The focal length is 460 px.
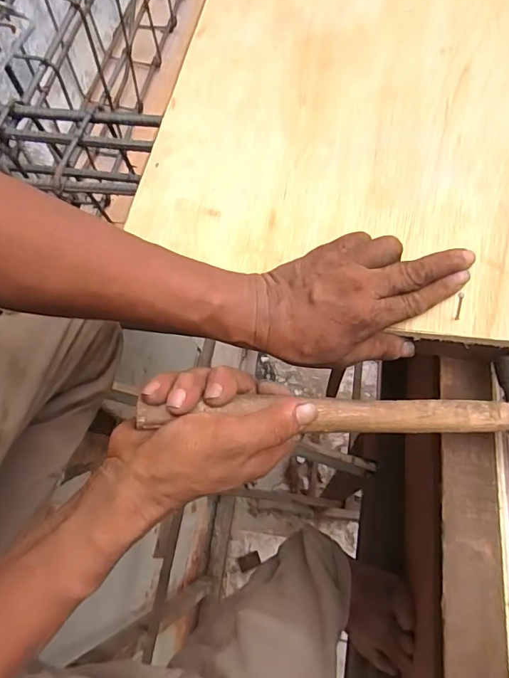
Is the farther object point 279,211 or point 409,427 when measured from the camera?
point 279,211

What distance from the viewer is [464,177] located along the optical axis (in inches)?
14.72

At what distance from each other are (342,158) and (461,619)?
14.87 inches

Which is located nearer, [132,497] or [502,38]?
[132,497]

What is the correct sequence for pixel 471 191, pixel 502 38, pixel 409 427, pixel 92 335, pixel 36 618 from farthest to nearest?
1. pixel 92 335
2. pixel 502 38
3. pixel 471 191
4. pixel 409 427
5. pixel 36 618

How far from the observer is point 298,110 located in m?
0.460

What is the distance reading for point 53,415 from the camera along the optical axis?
1.858 feet

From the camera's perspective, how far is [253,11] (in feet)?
1.711

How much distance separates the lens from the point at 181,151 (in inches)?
19.43

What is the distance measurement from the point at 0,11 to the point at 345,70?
582 millimetres

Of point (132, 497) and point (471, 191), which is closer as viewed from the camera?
point (132, 497)

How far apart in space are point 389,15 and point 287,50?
0.116m

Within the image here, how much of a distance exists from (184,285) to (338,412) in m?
0.141

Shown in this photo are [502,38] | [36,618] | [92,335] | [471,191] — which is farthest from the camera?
[92,335]

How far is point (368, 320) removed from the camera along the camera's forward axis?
0.326m

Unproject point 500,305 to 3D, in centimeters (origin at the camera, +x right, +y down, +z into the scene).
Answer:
(18.4, -2.6, 33.4)

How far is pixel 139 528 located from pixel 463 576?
22.4 centimetres

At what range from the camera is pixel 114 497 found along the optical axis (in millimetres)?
292

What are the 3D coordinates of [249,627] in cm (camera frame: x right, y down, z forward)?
(-0.3, 27.4, 47.6)

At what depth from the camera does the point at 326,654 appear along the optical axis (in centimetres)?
48.2

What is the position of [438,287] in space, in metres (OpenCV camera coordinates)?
(0.140, -0.040, 0.339)

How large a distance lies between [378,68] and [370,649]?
0.703 metres

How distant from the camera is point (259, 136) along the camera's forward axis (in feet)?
1.553
